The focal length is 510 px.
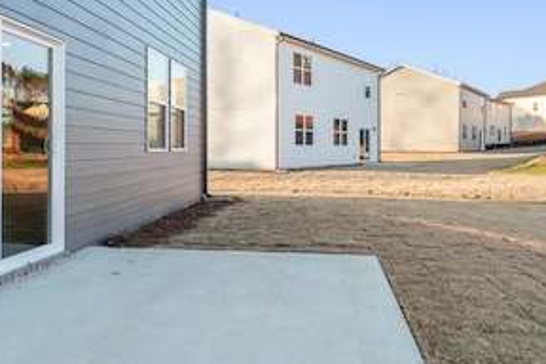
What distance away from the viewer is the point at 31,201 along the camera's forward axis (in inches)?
170

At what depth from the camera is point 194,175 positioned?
926 centimetres

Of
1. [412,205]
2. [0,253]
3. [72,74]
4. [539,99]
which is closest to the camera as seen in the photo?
[0,253]

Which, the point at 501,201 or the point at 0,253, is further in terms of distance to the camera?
the point at 501,201

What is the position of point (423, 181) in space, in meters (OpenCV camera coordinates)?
(4.25, -0.08, 14.64)

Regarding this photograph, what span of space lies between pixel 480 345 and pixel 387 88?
3448cm

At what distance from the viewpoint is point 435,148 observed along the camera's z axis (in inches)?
1393

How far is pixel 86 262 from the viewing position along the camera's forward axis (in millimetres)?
4640

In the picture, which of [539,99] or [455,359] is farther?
[539,99]

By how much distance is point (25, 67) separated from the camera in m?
4.14

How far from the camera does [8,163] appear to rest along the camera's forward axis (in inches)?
155

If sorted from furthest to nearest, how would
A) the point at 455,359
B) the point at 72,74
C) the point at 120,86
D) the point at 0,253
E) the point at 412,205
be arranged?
the point at 412,205 > the point at 120,86 > the point at 72,74 > the point at 0,253 > the point at 455,359

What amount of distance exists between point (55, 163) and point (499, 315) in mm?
3759

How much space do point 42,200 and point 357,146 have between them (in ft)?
71.0

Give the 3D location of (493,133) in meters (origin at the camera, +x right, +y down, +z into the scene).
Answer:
(18.75, -4.28, 43.87)

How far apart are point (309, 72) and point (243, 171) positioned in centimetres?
553

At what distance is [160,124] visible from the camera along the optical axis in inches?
290

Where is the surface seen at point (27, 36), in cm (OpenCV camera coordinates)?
(-206, -123, 415)

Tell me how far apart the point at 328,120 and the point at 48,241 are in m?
19.0

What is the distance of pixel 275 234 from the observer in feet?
20.7

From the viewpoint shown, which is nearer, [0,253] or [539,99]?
[0,253]

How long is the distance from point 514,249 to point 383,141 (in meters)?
31.8

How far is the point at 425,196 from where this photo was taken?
11184mm
